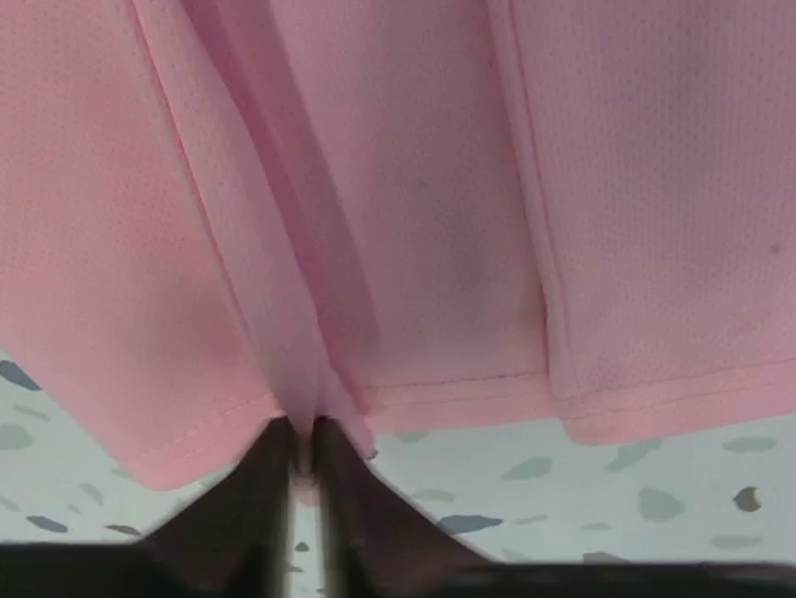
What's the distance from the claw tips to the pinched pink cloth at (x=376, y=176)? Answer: 2.3 inches.
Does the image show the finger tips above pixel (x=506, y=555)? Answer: Yes.
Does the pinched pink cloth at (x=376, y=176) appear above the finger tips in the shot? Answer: Yes.
